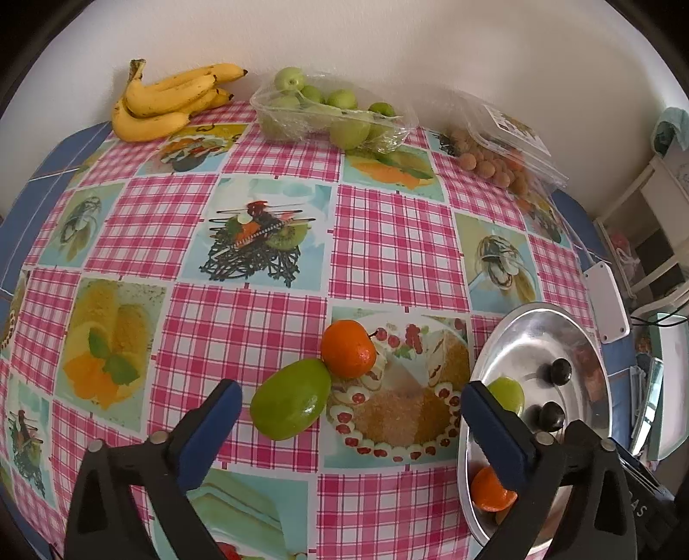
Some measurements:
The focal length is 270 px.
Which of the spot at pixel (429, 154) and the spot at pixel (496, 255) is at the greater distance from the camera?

The spot at pixel (429, 154).

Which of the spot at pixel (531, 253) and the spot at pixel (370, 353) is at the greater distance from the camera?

The spot at pixel (531, 253).

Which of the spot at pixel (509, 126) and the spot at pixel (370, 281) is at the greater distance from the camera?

The spot at pixel (509, 126).

